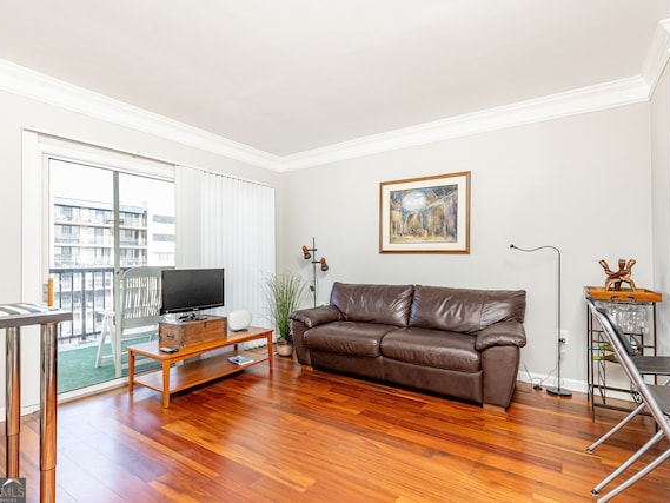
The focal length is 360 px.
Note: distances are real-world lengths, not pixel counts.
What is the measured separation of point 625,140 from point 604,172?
0.28 metres

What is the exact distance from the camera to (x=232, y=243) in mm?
4244

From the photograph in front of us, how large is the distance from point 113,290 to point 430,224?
3210 millimetres

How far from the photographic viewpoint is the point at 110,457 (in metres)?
2.09

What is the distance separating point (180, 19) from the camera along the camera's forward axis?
2.11 meters

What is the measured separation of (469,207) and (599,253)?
1151 mm

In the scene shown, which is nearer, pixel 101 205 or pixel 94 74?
pixel 94 74

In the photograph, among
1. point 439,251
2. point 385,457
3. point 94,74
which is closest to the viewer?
point 385,457

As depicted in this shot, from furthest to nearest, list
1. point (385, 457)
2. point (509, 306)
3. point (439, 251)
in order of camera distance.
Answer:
point (439, 251)
point (509, 306)
point (385, 457)

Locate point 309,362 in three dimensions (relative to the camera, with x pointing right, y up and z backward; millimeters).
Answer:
(-269, -1137, -3698)

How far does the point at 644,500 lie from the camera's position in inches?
68.8

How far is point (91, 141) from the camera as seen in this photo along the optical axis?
3.00m

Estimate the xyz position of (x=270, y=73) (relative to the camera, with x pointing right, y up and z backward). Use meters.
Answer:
(-0.50, 1.36, -2.75)

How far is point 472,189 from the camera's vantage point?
3.66 m

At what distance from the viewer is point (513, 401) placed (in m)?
2.96

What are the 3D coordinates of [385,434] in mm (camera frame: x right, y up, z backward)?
(332, -1202, -2383)

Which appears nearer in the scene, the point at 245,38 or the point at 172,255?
the point at 245,38

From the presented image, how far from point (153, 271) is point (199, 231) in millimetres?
622

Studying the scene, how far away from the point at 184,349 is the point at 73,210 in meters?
1.70

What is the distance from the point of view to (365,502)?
173 cm

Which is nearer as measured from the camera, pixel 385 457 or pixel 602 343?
pixel 385 457

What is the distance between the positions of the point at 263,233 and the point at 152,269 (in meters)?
1.48

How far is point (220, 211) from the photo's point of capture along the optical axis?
13.5 feet
